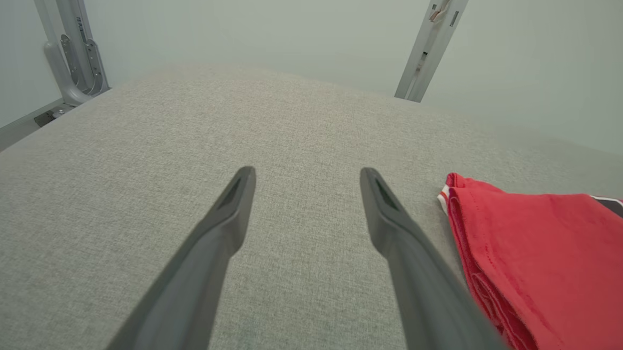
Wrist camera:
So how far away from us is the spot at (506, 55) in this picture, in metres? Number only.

0.654

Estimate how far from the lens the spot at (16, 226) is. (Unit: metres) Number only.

0.169

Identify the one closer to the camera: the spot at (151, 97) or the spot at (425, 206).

spot at (425, 206)

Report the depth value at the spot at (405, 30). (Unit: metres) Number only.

0.662

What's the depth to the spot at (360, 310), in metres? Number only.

0.176

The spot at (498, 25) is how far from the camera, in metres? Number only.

0.617

